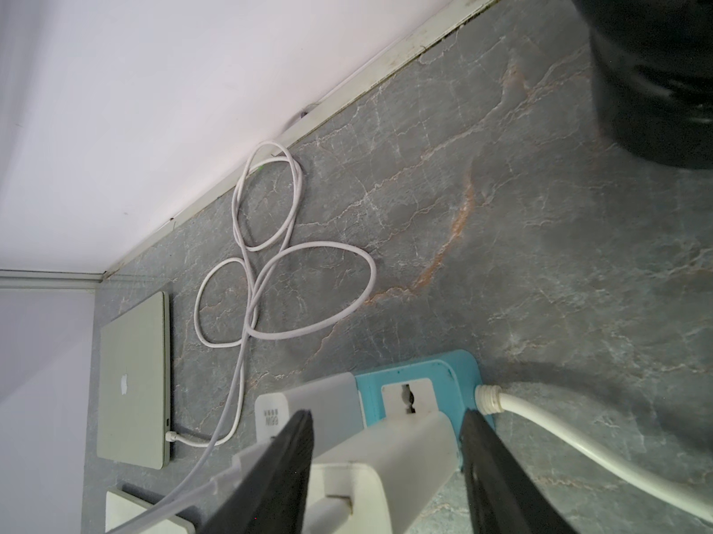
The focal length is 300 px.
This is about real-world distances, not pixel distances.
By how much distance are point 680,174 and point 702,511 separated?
0.123 m

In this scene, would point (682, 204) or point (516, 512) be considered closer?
point (516, 512)

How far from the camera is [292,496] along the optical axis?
0.082 m

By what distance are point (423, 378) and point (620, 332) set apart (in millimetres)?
92

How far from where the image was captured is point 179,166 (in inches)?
14.62

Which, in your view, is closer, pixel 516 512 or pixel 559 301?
pixel 516 512

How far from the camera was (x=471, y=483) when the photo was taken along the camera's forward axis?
3.32 inches

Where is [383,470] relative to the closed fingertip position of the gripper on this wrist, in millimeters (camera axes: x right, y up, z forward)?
(1, -17, 9)

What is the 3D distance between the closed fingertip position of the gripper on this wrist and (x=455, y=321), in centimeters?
9.6

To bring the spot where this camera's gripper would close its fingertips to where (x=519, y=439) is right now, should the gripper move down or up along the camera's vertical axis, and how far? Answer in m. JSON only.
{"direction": "down", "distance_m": 0.034}

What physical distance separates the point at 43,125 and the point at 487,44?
39.0 centimetres

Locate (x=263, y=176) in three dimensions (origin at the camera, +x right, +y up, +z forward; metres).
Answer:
(-0.096, 0.090, 0.324)

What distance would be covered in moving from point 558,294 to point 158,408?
1.585 ft

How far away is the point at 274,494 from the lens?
6.7 cm

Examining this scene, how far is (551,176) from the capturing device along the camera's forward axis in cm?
14.6

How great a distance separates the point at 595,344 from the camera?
0.130 m

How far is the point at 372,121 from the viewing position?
230 mm

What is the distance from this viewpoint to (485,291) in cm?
16.5

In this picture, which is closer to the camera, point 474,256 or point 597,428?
point 597,428

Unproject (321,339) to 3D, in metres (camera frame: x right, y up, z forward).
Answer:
(-0.027, -0.055, 0.250)

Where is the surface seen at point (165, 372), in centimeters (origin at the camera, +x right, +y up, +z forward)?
(-25.0, -13.0, 42.6)

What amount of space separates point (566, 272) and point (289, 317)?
217 mm

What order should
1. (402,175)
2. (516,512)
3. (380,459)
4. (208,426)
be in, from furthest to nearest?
(208,426) > (402,175) > (380,459) > (516,512)

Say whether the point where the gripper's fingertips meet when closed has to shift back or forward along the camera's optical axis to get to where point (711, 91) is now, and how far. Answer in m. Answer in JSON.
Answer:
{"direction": "back", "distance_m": 0.017}

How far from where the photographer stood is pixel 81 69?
0.239 metres

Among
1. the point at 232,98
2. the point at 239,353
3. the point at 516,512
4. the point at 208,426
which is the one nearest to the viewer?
the point at 516,512

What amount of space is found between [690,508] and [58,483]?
96.8 cm
